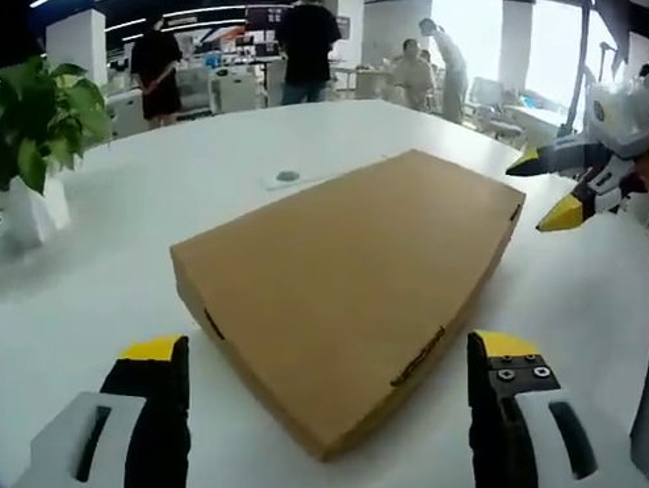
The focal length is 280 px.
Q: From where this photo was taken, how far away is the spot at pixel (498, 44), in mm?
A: 3075 mm
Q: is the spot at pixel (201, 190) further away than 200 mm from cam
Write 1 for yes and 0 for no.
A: 1
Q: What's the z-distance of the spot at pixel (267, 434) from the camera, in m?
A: 0.157 m
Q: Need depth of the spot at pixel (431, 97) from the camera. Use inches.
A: 104.1 in
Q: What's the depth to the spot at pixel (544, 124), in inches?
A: 56.1 in
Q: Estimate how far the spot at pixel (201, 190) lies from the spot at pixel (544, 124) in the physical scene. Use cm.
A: 223.0 cm
